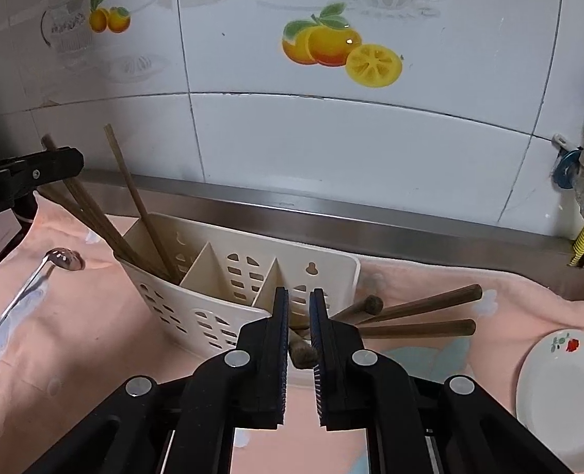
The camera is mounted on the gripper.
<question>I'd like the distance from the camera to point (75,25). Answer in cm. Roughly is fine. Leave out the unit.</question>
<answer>24</answer>
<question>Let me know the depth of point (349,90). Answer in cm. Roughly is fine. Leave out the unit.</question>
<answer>24</answer>
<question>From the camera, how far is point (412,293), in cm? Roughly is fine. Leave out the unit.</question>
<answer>34</answer>
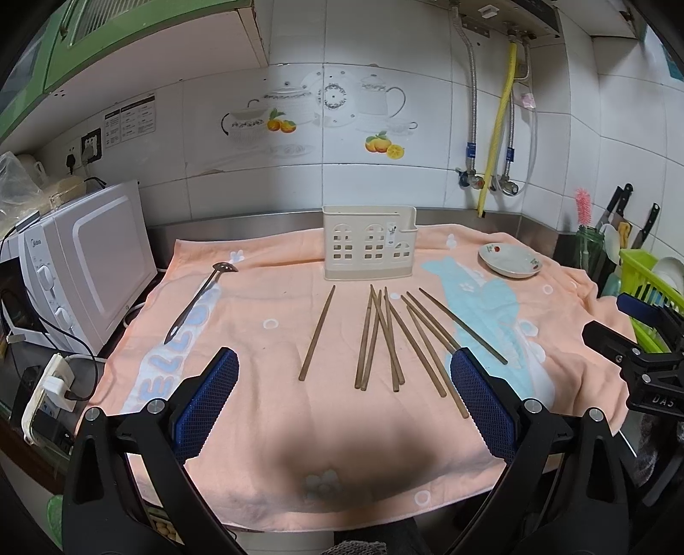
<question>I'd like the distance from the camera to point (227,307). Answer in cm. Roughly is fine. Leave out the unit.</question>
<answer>43</answer>
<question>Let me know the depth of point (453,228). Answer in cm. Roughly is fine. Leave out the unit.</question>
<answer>67</answer>
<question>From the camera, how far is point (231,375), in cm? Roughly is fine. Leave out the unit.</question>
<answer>10</answer>
